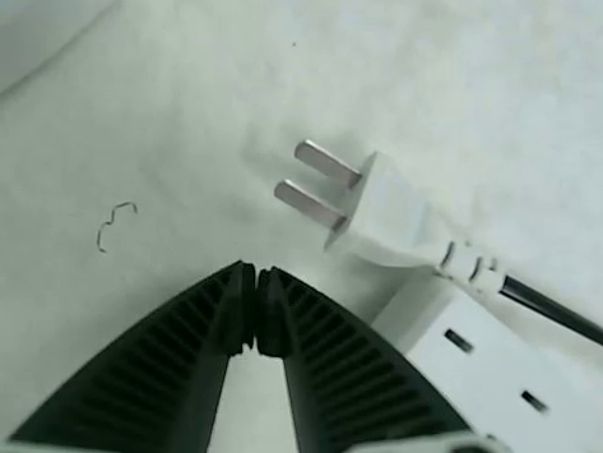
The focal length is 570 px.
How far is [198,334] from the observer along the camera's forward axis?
4.33 inches

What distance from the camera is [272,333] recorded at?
121 mm

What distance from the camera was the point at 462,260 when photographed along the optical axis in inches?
5.13

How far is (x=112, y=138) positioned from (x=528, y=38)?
0.103m

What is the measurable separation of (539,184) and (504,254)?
19 mm

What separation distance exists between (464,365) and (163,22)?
104 millimetres

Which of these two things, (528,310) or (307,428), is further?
(528,310)

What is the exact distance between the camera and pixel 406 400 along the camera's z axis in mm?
92

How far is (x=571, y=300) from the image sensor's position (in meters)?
0.146

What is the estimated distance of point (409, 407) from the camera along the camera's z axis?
9.0 cm

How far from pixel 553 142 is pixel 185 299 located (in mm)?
96

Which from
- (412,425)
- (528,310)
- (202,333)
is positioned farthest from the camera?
(528,310)

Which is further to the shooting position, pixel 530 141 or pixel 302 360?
pixel 530 141

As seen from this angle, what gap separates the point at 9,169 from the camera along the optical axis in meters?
0.133

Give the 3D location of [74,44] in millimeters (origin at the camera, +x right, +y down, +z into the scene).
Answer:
(-53, -43, 132)

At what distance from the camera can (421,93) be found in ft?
0.458

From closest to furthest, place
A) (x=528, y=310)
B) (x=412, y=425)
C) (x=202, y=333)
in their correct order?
(x=412, y=425)
(x=202, y=333)
(x=528, y=310)

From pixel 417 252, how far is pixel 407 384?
0.039 meters

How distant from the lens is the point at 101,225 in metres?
0.136

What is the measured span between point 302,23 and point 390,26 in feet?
0.070

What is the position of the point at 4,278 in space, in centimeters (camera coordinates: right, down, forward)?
(-7.0, 1.2, 13.5)

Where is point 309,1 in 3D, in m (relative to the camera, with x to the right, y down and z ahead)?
(0.002, -0.054, 0.136)
